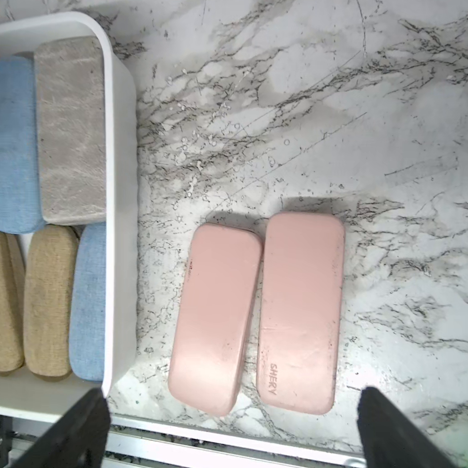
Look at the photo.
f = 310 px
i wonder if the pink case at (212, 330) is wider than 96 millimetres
no
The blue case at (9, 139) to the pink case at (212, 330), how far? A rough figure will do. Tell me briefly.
From the blue case at (9, 139) to the pink case at (212, 330) it is 259 millimetres.
